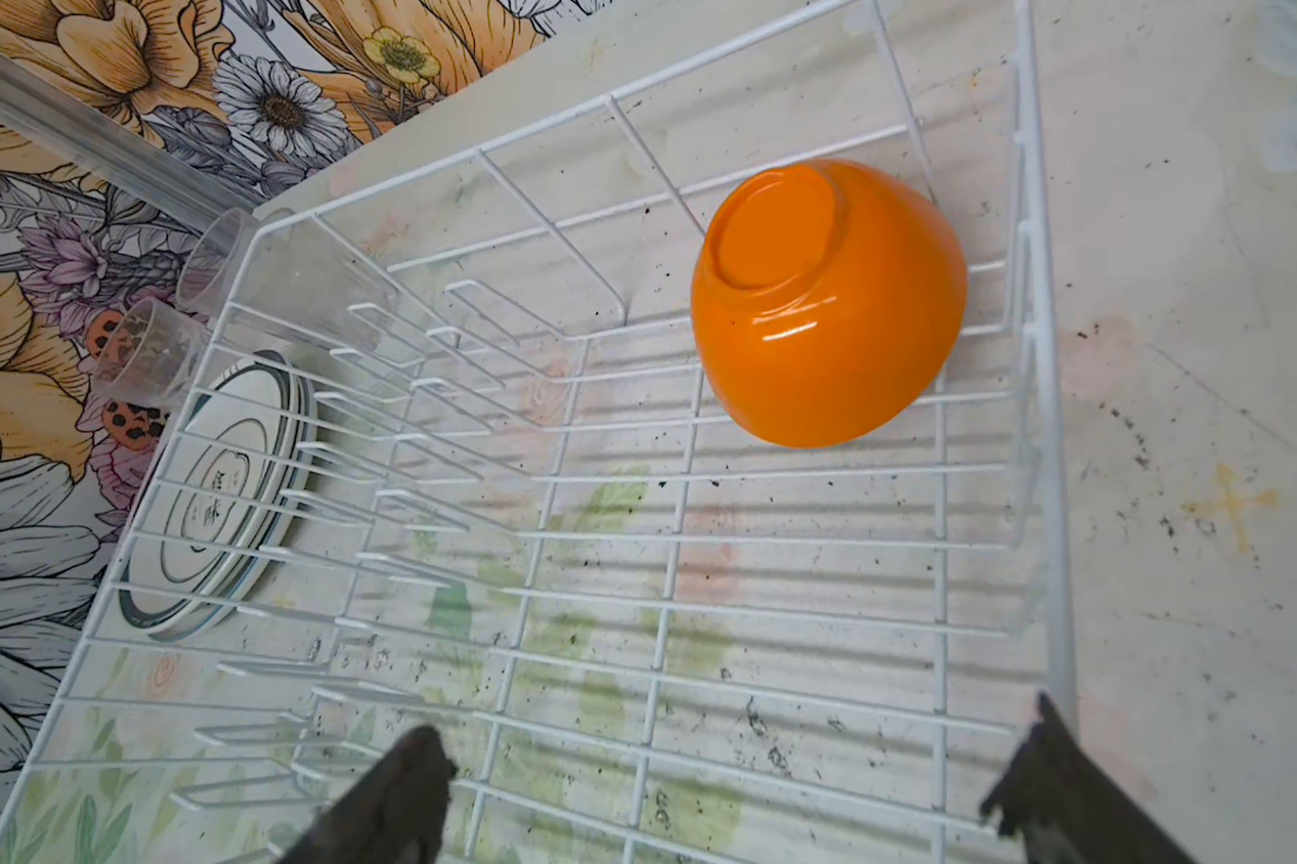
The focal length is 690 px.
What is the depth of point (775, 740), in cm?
26.4
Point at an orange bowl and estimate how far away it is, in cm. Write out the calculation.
Pixel: (833, 264)
Edges: (693, 329), (967, 274)
Apparent span = sqrt((967 - 693)**2 + (329 - 274)**2) = 279 px
Actual span ~ 10.5 cm
Depth = focal length * actual span / apparent span = 690 * 10.5 / 279 = 26.0 cm
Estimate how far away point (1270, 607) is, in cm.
20.4
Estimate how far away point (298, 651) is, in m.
0.436
